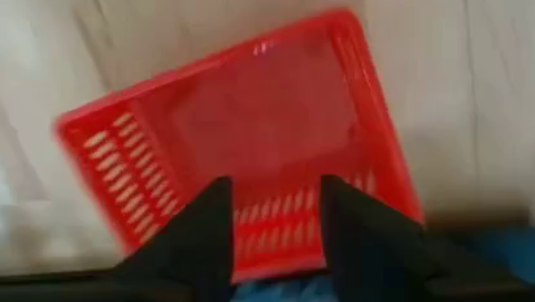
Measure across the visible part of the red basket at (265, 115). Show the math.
Physical size ≈ 15.8 cm
Edges: (111, 221), (387, 114)
Apparent size = √((387 − 111)² + (221 − 114)²) = 296 px
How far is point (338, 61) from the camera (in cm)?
23.1
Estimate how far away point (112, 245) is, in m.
0.334
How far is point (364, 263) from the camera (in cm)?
7.5
